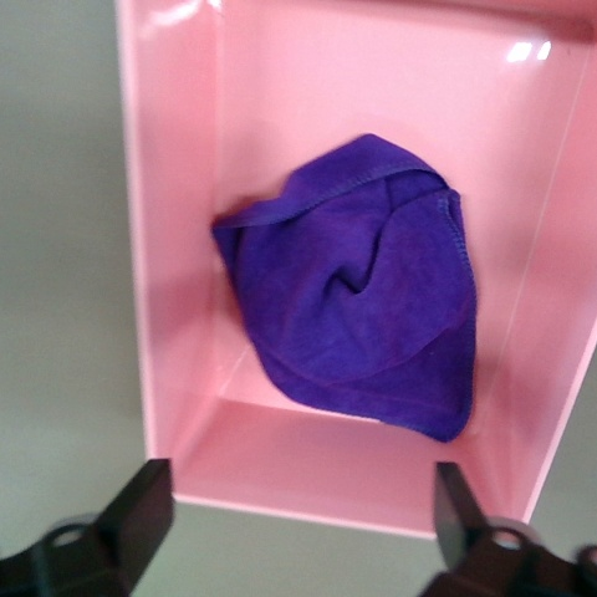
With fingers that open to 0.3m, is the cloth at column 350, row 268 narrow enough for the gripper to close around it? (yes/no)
yes
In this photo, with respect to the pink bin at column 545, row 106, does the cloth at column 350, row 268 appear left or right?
left
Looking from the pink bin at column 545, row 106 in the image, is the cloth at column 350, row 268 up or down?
down
